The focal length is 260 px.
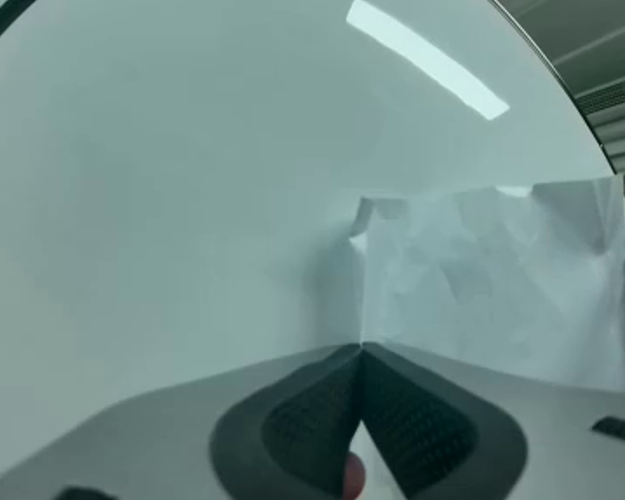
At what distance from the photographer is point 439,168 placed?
14.2 cm

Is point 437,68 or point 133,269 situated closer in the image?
point 133,269

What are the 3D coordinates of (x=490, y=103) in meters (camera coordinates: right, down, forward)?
(0.143, -0.119, 0.163)

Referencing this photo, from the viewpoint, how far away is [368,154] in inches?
5.09

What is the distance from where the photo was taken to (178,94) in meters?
0.10

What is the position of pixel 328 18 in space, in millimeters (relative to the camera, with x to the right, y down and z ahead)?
(4, -138, 122)

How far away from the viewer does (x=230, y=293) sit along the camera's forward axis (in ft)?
0.37

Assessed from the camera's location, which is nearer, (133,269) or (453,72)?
(133,269)

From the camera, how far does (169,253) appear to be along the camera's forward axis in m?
0.10

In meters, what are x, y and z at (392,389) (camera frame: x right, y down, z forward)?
(0.027, 0.050, 0.086)

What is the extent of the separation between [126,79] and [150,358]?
0.403 feet

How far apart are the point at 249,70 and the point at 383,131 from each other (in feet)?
0.25

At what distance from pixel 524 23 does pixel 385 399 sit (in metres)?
2.23

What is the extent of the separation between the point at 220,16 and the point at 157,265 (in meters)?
0.13

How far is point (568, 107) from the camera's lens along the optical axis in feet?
0.74

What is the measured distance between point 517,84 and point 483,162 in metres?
0.14

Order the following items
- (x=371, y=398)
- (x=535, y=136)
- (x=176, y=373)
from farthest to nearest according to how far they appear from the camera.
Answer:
(x=535, y=136), (x=176, y=373), (x=371, y=398)

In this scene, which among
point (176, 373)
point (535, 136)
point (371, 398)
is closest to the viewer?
point (371, 398)

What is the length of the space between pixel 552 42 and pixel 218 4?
224.4 cm

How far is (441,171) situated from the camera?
14.2 centimetres

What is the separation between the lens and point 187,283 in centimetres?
10.7

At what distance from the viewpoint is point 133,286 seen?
0.10m
